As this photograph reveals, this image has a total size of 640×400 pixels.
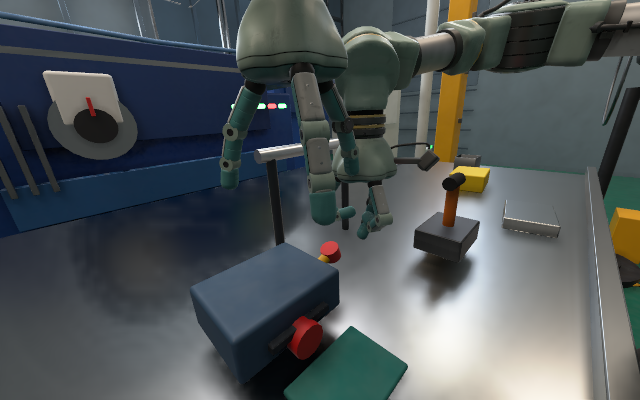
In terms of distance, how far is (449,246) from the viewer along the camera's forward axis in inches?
20.27

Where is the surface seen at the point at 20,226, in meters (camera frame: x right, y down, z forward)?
(-1.240, 0.110, 1.012)

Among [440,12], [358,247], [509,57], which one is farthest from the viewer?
[440,12]

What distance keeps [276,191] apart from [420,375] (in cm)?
39.2

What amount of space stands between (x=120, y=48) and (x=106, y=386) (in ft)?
4.56

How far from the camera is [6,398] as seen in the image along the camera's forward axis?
322 mm

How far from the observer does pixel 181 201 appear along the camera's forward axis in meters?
1.08

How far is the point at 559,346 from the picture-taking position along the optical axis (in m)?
0.35

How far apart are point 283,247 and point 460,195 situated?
32.78 inches

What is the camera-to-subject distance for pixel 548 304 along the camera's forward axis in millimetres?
429

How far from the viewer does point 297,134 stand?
315.2cm

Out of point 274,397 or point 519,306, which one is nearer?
point 274,397

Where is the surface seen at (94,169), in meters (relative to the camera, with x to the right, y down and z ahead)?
(-1.095, -0.148, 1.187)

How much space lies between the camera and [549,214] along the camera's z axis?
27.35 inches

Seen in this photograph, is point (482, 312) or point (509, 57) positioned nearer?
point (509, 57)

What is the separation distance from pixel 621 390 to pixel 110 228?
1.19 metres

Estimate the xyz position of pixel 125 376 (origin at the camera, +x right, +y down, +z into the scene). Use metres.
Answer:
(-0.272, 0.247, 0.342)

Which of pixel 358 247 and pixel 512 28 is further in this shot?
pixel 358 247

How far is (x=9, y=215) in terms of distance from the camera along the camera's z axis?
3.376ft

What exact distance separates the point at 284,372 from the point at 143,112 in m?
1.40

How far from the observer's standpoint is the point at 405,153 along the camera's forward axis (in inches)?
255.77

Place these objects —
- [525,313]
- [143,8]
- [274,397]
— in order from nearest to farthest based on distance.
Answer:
[274,397] → [525,313] → [143,8]

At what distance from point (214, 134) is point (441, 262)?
1482 mm
